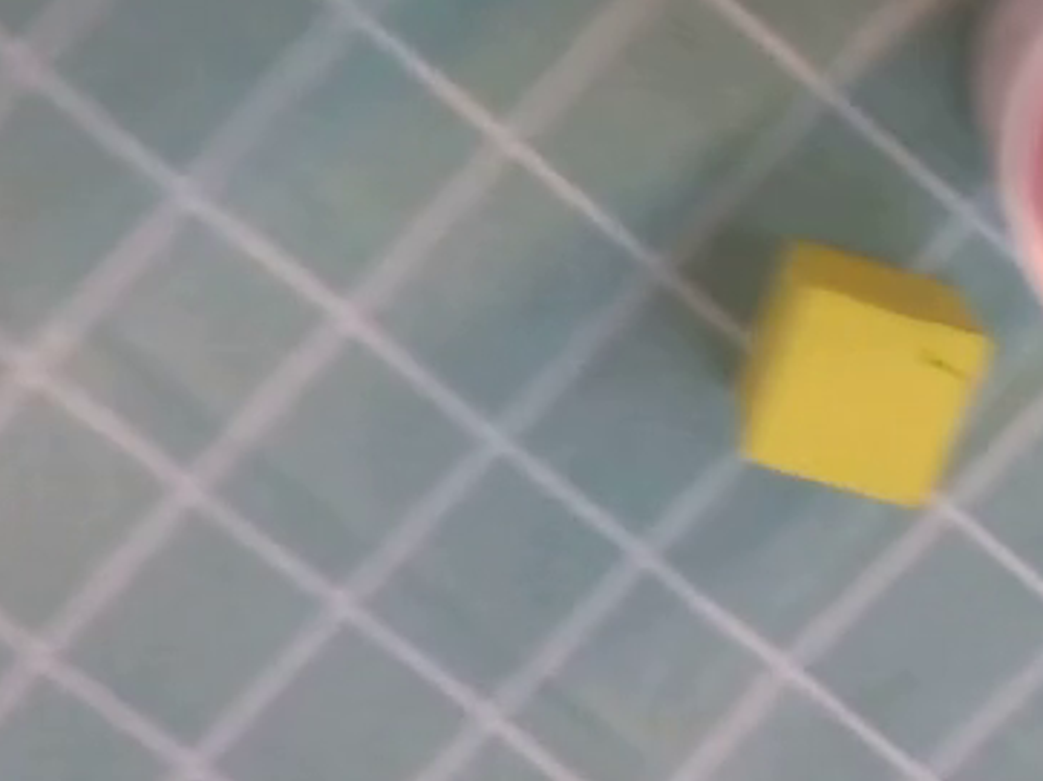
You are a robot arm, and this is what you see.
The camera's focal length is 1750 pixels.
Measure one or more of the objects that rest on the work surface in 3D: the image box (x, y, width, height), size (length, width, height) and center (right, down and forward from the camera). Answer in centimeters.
1. yellow cube: [740, 245, 251, 259]; [3.9, 3.8, 3.7]; [6.2, -0.6, 33.1] cm

